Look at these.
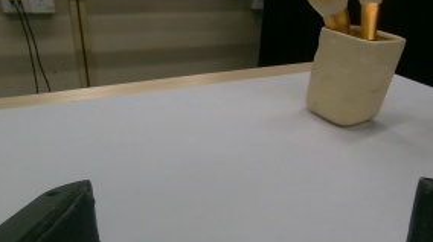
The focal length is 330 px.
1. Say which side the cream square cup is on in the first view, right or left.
right
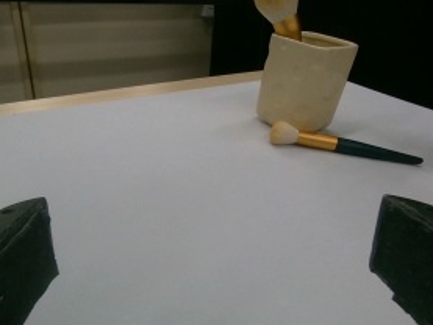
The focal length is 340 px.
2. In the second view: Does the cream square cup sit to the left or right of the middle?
right
